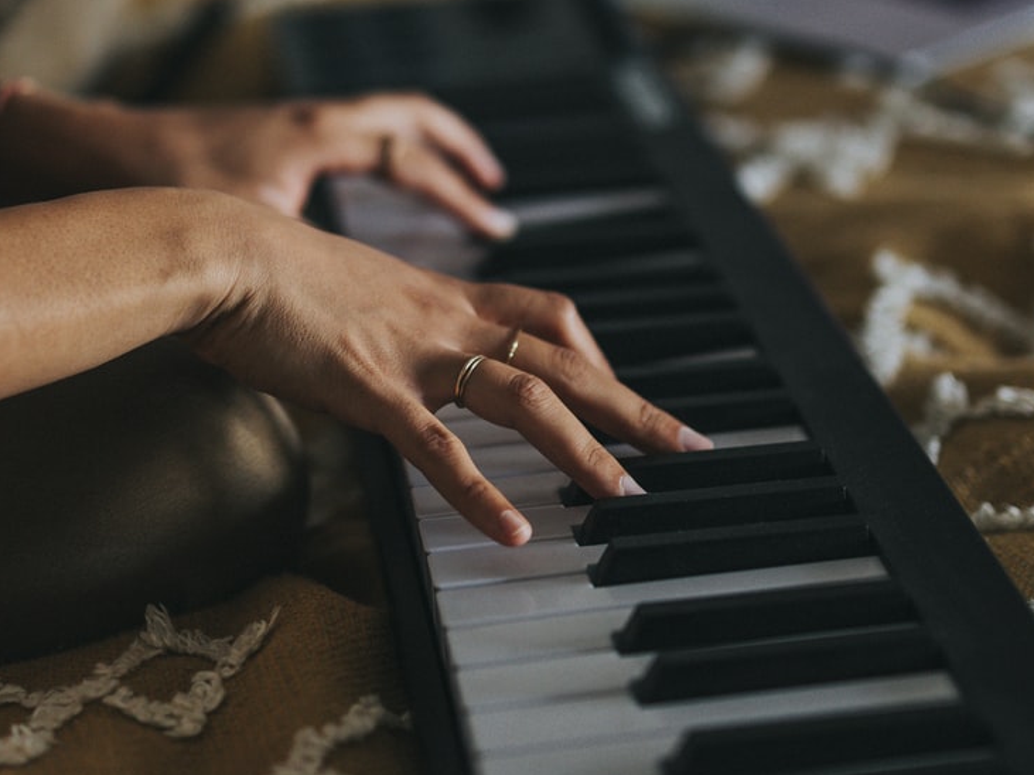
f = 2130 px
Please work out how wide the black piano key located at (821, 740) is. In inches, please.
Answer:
Maybe 0.5 inches.
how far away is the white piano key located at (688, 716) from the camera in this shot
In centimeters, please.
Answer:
Roughly 60.9 centimeters from the viewpoint.
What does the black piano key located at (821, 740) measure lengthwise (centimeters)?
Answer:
I make the black piano key located at (821, 740) about 9.1 centimeters.
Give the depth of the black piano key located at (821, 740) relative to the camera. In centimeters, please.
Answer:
59.6 centimeters from the camera.
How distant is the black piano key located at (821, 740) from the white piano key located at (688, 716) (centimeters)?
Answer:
Roughly 3.8 centimeters in a straight line.
